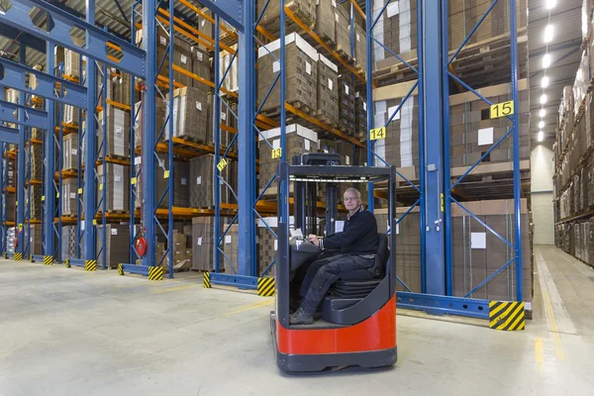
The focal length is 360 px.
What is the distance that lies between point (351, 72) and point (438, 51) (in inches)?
179

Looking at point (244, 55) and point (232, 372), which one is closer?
point (232, 372)

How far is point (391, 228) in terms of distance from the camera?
3.30 m

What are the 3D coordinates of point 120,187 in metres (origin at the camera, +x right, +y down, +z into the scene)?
(-5.31, -0.31, 10.85)

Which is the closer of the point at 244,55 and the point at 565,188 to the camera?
the point at 244,55

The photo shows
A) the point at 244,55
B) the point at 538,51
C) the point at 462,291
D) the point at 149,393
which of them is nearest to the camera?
the point at 149,393

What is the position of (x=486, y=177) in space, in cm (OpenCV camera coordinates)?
(278, -30, 529)

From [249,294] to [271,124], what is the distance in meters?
3.73

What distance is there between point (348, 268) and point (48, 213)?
13.8 meters

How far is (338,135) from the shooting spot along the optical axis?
8906 millimetres

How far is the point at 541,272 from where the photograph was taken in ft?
31.9

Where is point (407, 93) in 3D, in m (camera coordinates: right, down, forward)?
(1.70, -1.61, 5.58)

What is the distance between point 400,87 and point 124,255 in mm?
9451

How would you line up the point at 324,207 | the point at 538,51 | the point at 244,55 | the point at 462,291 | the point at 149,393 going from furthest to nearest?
the point at 538,51, the point at 324,207, the point at 244,55, the point at 462,291, the point at 149,393

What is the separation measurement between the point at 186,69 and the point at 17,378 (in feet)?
27.9

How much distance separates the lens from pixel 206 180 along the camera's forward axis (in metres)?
9.38

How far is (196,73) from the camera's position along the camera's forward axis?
10.2m

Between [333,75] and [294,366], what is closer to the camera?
[294,366]

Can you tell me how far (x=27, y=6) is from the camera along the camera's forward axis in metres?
6.76

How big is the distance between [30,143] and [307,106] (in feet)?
42.7

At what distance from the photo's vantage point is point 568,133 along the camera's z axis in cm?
1313

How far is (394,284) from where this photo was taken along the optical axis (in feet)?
10.5

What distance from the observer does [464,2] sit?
552 centimetres
